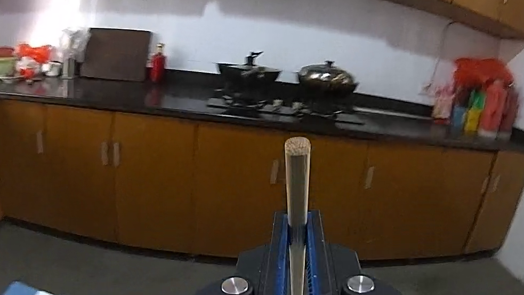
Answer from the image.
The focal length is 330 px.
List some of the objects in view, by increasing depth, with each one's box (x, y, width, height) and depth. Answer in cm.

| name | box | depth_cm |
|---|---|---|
| steel pot | [217, 52, 64, 41] | 145.4 |
| red plastic bag | [16, 43, 37, 21] | 148.9 |
| gas stove | [207, 91, 157, 34] | 149.4 |
| steel pot | [297, 61, 61, 39] | 155.1 |
| dark cutting board | [80, 28, 71, 54] | 162.6 |
| red bottle | [149, 43, 17, 40] | 167.5 |
| red bottle | [478, 79, 29, 60] | 171.8 |
| red bottle | [498, 86, 22, 54] | 179.3 |
| yellow bottle | [464, 107, 18, 27] | 188.8 |
| red plastic bag | [453, 58, 61, 30] | 190.2 |

